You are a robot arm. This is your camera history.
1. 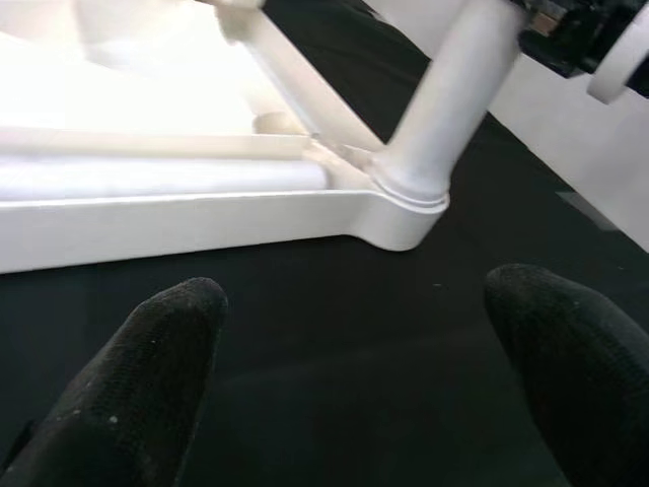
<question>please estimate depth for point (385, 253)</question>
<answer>Around 28.2 cm</answer>
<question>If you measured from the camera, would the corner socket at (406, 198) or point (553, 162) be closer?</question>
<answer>The corner socket at (406, 198)</answer>
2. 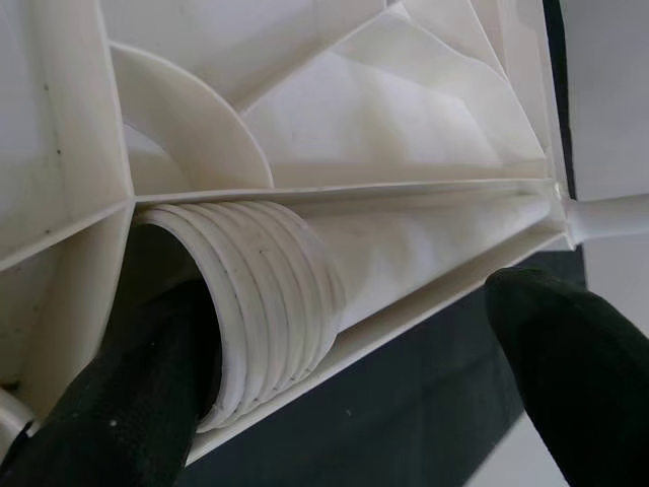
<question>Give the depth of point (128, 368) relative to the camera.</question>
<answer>Around 6.1 cm</answer>
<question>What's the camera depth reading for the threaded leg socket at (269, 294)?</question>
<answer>Around 7.4 cm</answer>
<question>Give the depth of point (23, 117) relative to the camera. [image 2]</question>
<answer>Around 9.0 cm</answer>
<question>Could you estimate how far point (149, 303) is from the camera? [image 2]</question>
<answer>Around 7.0 cm</answer>
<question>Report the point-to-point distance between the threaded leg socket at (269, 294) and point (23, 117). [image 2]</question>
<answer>Around 7.0 cm</answer>
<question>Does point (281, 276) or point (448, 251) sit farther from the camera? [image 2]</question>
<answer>Point (448, 251)</answer>
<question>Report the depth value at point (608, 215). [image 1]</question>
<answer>Around 44.8 cm</answer>
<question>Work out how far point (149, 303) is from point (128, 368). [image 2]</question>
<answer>Around 1.2 cm</answer>
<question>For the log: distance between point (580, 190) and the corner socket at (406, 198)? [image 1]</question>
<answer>Around 32.7 cm</answer>
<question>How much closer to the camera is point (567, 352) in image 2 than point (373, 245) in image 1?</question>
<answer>21.1 cm</answer>
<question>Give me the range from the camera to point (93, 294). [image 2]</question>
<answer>Around 7.7 cm</answer>
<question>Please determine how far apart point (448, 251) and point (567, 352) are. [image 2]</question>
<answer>Around 7.6 cm</answer>
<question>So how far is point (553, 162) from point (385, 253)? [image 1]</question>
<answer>Around 33.0 cm</answer>
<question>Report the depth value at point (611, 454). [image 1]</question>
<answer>Around 6.2 cm</answer>
